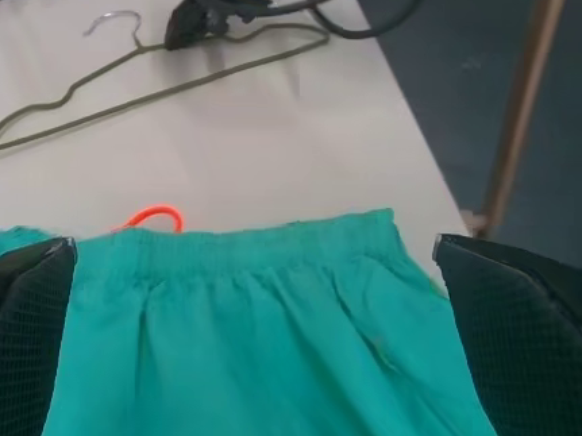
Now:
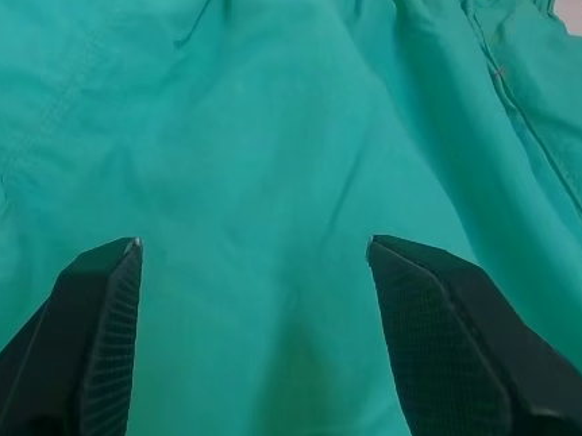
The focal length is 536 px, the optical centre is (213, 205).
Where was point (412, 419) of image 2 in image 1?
on the gripper
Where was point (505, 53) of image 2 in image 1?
[374, 324]
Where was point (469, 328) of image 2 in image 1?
on the gripper
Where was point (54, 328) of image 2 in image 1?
on the gripper
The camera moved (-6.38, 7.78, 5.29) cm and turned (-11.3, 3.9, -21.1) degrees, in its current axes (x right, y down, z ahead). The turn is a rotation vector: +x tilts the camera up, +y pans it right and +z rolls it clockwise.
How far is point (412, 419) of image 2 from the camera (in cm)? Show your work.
Match in image 1: it moves with the camera, so can't triangulate
Depth ≈ 8.4 cm
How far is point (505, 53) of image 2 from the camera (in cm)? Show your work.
Match in image 1: (374, 324)
Lens distortion: small
With the camera's turn undone = (374, 324) rotated by (11.3, -3.9, 21.1) degrees = (299, 258)
Parallax in x = 299 - 505 = -206 px
Pixels from centre = 299 - 213 = 86 px
Depth = (focal length · move right - pixels from centre · move ahead) / parallax = (536 · (-6.38) - 86 · 5.29) / (-206) = (-3419.68 - 454.94) / (-206) = -3874.62 / (-206) = 18.8 cm
